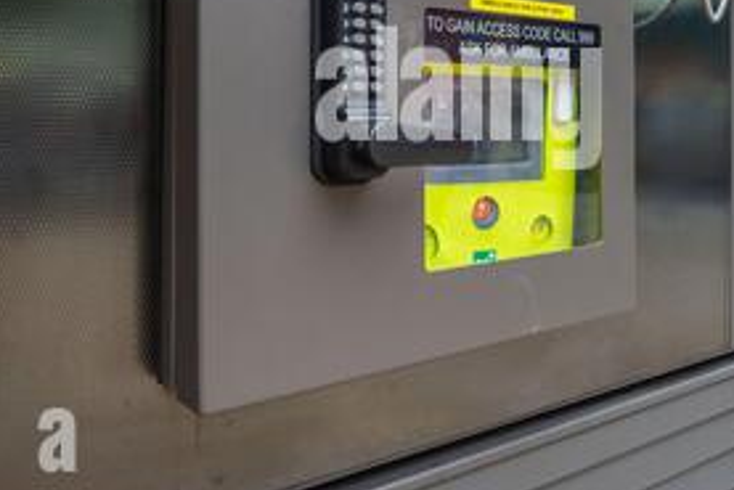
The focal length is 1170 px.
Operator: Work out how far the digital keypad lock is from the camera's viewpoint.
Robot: The distance from the camera to the digital keypad lock comes out to 90.9cm.
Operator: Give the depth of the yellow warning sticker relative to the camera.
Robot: The picture puts the yellow warning sticker at a depth of 102.3cm.
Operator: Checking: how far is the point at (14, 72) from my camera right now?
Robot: The distance from the camera to the point at (14, 72) is 87.8cm.
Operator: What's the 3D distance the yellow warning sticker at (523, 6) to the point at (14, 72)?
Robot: The vector from the yellow warning sticker at (523, 6) to the point at (14, 72) has a length of 42.3cm.
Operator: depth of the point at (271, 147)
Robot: From the viewpoint of this photo, the point at (271, 147) is 88.3cm away.
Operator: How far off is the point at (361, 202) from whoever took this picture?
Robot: The point at (361, 202) sits 92.3cm from the camera.
